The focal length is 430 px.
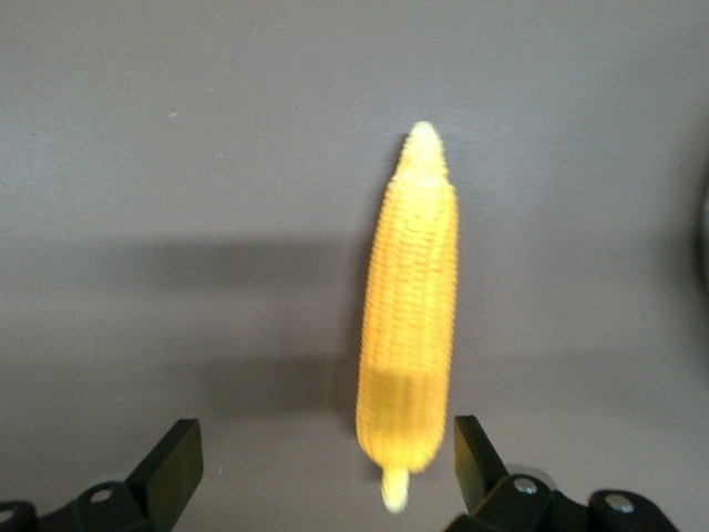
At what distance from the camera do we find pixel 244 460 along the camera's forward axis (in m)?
0.270

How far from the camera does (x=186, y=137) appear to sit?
0.243 m

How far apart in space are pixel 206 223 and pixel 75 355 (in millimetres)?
116

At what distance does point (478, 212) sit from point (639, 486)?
0.208 m

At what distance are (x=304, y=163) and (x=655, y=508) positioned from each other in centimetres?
21.1

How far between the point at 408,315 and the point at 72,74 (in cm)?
22.8

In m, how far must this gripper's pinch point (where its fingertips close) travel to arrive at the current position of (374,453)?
0.077

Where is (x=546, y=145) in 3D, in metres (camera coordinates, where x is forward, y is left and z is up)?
(0.244, -0.109, 0.070)

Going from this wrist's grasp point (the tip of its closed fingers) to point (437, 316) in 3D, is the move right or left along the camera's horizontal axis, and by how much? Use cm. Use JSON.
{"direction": "right", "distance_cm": 5.1}

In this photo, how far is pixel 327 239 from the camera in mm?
251

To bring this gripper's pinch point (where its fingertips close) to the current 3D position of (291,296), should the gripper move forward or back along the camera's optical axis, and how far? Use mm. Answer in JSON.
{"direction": "forward", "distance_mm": 92}

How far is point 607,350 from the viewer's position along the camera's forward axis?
0.261 m

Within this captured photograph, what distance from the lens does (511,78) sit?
23.9cm

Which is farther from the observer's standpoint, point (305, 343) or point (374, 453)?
point (305, 343)

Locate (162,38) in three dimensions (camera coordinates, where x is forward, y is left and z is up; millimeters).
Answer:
(235, 108, 127)

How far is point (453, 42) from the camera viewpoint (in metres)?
0.236

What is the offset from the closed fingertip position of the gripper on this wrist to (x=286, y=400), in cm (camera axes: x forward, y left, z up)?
(10.0, 3.3, -2.2)

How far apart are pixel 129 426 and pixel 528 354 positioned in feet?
0.827

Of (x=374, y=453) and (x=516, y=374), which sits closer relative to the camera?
(x=374, y=453)

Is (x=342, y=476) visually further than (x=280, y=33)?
Yes

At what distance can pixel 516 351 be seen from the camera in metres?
0.261

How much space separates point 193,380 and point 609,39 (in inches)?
12.31

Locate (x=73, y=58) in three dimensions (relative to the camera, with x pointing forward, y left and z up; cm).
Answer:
(23.6, 15.8, 11.7)

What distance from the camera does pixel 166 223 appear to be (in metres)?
0.249

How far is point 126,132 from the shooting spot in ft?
0.794
